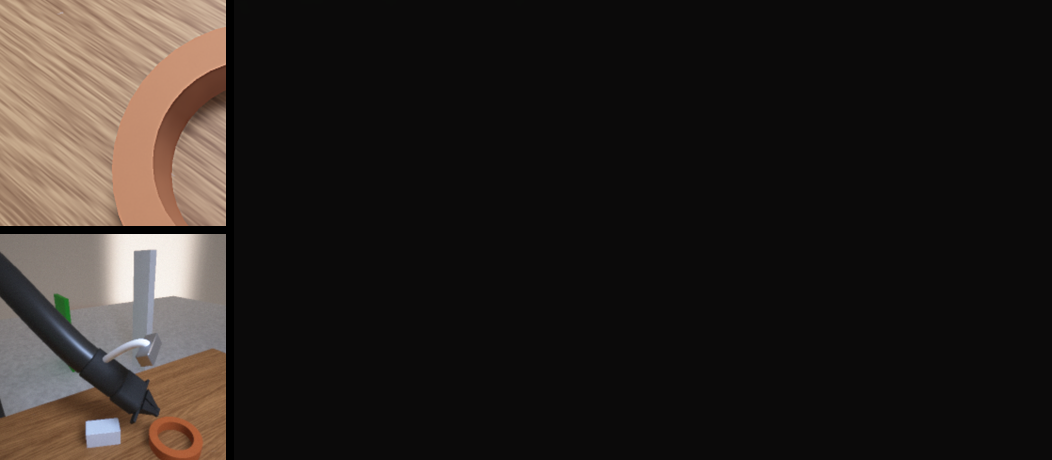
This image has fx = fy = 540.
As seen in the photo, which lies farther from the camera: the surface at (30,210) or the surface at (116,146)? surface at (30,210)
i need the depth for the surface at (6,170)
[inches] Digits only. 10.6
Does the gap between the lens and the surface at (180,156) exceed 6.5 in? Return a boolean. True
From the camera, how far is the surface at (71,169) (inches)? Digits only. 10.1
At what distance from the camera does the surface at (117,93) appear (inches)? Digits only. 10.2
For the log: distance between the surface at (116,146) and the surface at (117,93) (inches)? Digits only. 1.7
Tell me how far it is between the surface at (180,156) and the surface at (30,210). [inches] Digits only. 2.9
